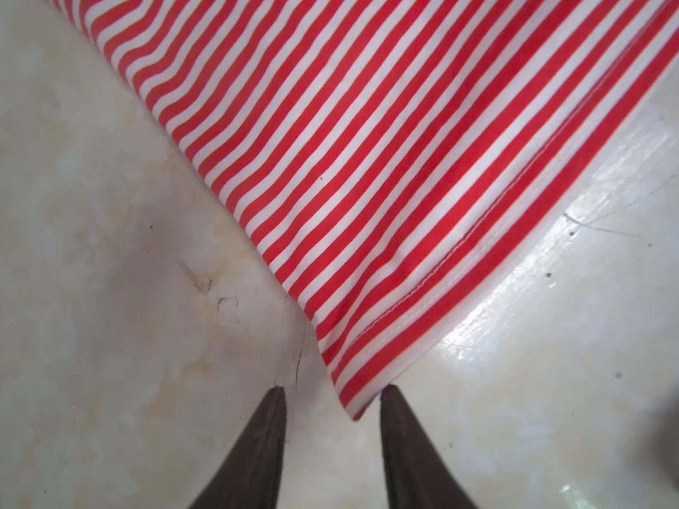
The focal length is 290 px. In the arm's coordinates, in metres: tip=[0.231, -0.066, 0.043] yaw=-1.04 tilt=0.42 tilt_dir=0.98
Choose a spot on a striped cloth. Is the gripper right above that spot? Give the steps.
Striped cloth: pixel (389, 133)
Going straight down, the gripper lands at: (335, 377)
Offset right in the image: about 0.020 m
Offset up in the image: about 0.091 m
Image right, in the arm's axes = (cos(yaw), sin(yaw)) = (cos(-1.04), sin(-1.04)) = (0.506, -0.862)
Image up, in the arm's axes = (-sin(yaw), cos(yaw)) = (0.862, 0.506)
Move = offset right * image right + offset up * image up = 0.020 * (0.506, -0.862) + 0.091 * (0.862, 0.506) = (0.089, 0.029) m
Target = tip + move = (0.231, -0.066) + (0.089, 0.029) = (0.320, -0.037) m
Length of the move = sqrt(0.089^2 + 0.029^2) = 0.094 m
Lined up (within 0.02 m)? 0.094 >= 0.02, so no
